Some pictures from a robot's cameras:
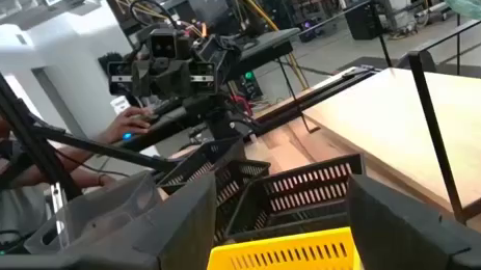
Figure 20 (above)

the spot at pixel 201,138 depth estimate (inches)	35.7
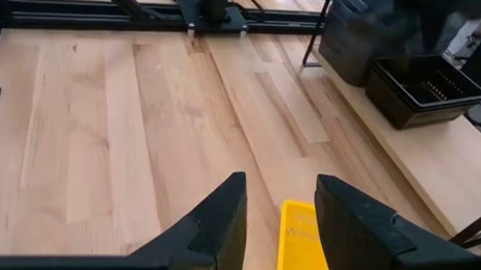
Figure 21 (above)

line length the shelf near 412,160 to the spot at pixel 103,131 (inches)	16.9
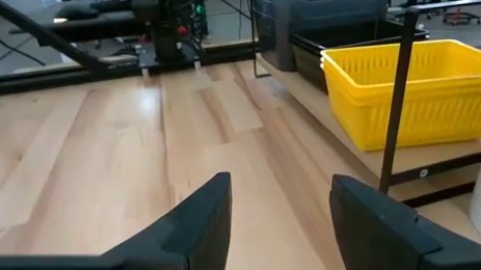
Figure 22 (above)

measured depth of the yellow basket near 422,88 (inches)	10.6
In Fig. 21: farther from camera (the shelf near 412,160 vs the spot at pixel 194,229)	shelf near 412,160
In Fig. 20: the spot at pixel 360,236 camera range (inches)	3.7
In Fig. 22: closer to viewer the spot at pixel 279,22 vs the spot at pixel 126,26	spot at pixel 279,22
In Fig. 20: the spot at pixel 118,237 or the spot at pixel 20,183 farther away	spot at pixel 20,183
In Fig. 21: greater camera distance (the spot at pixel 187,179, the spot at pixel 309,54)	spot at pixel 309,54
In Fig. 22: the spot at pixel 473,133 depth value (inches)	12.0
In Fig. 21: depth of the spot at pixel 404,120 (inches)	18.9
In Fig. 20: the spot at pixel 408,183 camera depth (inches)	13.5
